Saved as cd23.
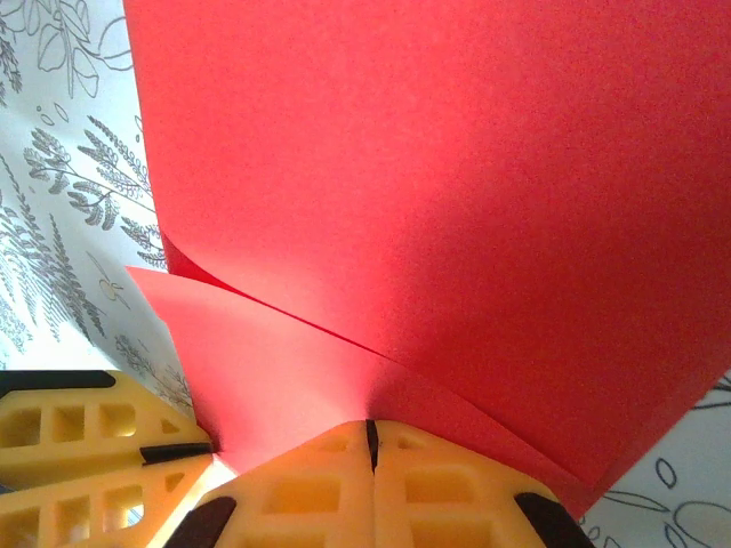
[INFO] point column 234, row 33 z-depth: 6.9 cm.
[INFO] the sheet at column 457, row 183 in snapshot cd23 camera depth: 6.1 cm.
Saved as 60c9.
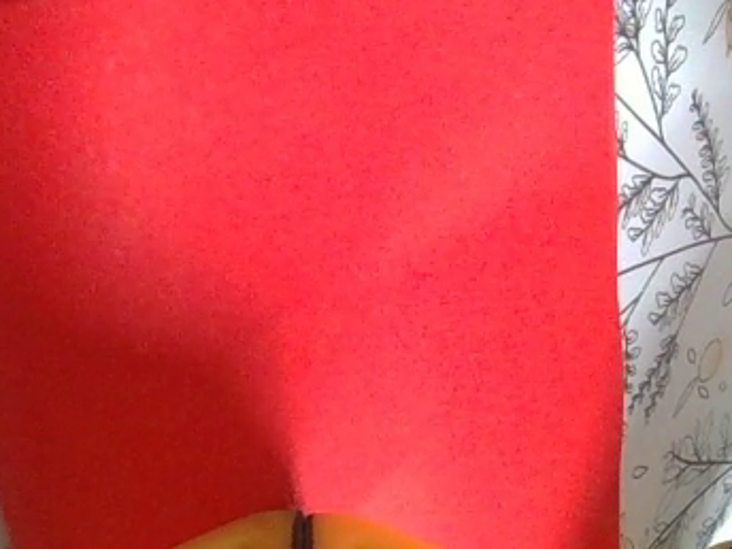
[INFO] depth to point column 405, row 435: 10.0 cm.
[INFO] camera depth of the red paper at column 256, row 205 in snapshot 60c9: 7.3 cm.
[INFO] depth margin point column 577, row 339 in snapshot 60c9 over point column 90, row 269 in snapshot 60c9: 5.8 cm.
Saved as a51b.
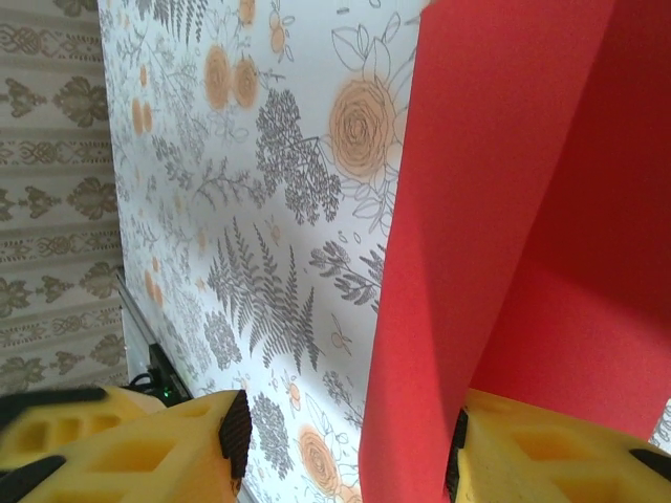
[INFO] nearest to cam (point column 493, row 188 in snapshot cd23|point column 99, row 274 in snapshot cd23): Point column 493, row 188 in snapshot cd23.
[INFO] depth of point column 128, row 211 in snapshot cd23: 11.3 cm.
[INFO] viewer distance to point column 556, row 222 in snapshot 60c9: 10.9 cm.
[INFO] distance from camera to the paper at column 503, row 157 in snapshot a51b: 11.3 cm.
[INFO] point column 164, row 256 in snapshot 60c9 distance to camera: 6.8 cm.
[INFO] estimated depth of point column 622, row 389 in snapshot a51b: 10.3 cm.
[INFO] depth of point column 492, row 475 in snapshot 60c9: 11.6 cm.
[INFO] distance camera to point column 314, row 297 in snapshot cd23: 8.7 cm.
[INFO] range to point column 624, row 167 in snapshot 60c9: 12.8 cm.
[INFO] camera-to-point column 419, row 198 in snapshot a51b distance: 13.7 cm.
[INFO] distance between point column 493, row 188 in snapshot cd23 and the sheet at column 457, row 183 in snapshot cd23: 0.5 cm.
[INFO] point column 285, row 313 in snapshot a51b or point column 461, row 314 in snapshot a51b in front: Point column 461, row 314 in snapshot a51b.
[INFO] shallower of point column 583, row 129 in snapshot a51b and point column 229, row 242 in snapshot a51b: Point column 583, row 129 in snapshot a51b.
